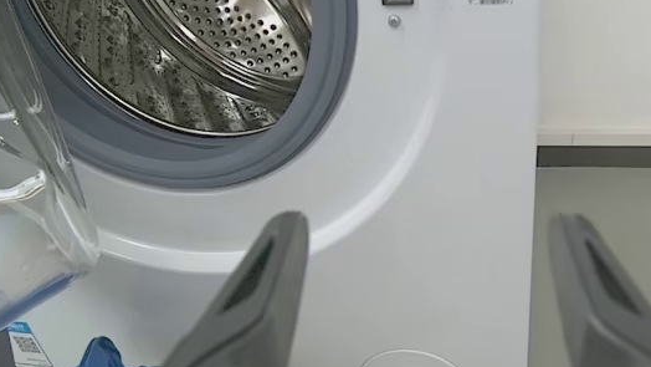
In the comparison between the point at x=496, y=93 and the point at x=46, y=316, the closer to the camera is the point at x=496, y=93.
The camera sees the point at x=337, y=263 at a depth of 552 millimeters.
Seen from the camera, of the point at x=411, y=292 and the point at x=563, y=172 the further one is the point at x=563, y=172.
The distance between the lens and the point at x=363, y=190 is 520 millimeters.
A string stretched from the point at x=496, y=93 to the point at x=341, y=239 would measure 191 millimeters.
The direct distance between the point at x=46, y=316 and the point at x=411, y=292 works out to 408 millimeters.
